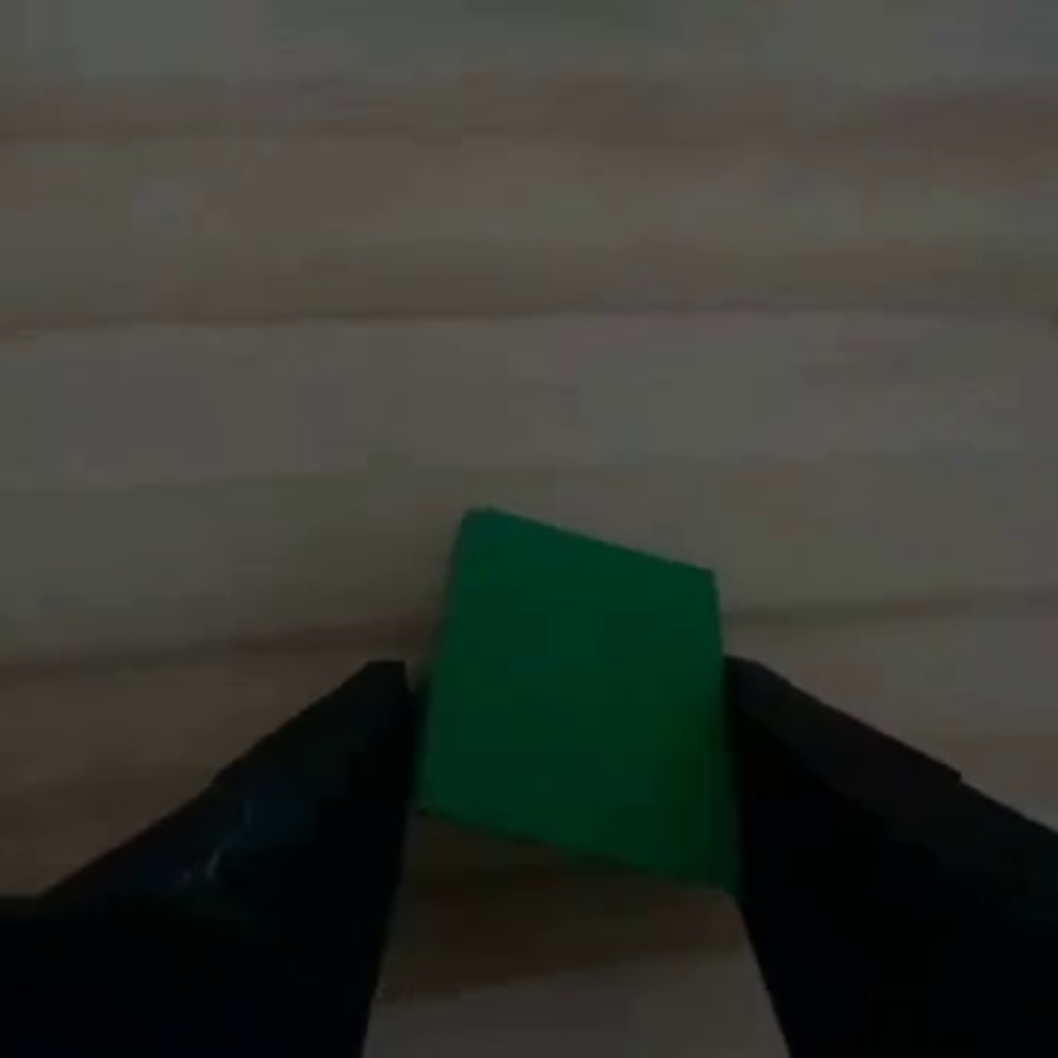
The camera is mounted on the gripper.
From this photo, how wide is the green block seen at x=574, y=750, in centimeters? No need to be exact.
about 3 centimeters
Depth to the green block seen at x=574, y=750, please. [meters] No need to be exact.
about 0.09 meters
